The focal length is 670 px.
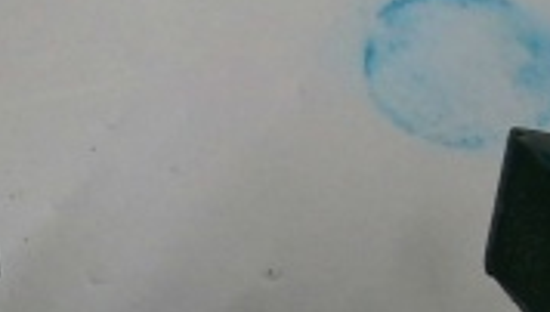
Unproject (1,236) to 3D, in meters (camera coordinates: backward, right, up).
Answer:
(-0.141, -0.060, -0.018)

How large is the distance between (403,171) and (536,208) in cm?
5.3

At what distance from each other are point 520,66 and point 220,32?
71 mm

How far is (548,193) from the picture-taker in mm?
91

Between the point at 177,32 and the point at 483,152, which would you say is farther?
the point at 177,32

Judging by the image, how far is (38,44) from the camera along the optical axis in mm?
174

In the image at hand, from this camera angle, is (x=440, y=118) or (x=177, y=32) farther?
(x=177, y=32)

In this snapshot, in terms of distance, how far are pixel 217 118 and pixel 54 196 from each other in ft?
0.136

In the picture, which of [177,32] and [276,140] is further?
[177,32]

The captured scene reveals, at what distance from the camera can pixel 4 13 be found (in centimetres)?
18.2

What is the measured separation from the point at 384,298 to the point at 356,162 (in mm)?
32

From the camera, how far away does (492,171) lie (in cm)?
14.4

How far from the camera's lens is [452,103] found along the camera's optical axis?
155 millimetres

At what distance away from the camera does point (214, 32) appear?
0.172 m

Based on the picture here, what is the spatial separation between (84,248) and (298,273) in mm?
46

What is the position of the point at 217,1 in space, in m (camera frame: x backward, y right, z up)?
(-0.178, -0.015, 0.040)

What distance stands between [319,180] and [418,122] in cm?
2.6

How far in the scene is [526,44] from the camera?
0.163 metres

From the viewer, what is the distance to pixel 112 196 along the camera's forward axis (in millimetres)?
146

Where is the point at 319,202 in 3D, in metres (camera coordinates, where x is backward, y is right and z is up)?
(-0.142, 0.009, -0.010)

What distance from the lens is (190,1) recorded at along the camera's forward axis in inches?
7.04
